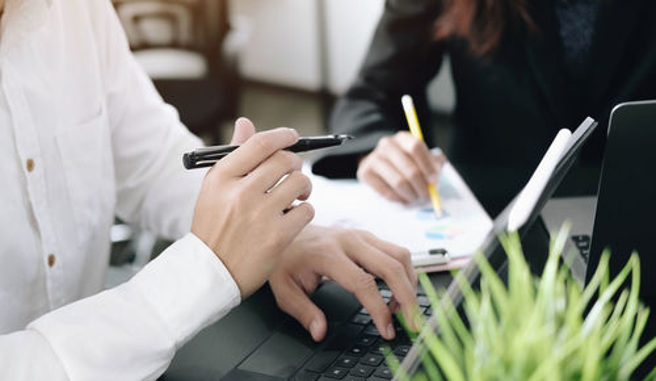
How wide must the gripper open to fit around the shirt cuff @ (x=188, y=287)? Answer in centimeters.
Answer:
I'd say 7.3 cm.
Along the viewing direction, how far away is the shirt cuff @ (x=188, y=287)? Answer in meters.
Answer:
It's about 1.025 m away.
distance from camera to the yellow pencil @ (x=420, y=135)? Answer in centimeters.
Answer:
Around 140.5 cm.
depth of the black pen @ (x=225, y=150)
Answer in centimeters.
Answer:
Roughly 107.4 cm from the viewpoint.
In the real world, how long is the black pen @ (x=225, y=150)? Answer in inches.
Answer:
About 5.9 in.
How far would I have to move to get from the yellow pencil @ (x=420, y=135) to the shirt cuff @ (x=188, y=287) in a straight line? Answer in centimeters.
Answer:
The distance is about 46.3 cm.
